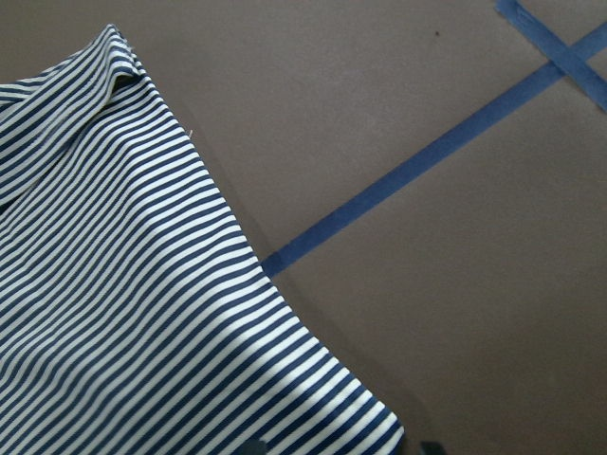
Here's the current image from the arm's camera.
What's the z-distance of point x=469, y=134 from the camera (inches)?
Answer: It's about 8.3 inches away.
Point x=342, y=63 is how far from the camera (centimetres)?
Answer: Close to 24.2 centimetres.
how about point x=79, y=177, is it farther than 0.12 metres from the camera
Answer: yes
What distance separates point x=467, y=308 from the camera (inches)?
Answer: 7.6 inches.
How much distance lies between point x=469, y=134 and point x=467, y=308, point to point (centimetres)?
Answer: My estimate is 8.4 centimetres.
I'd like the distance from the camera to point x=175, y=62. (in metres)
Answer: Maybe 0.274 metres.
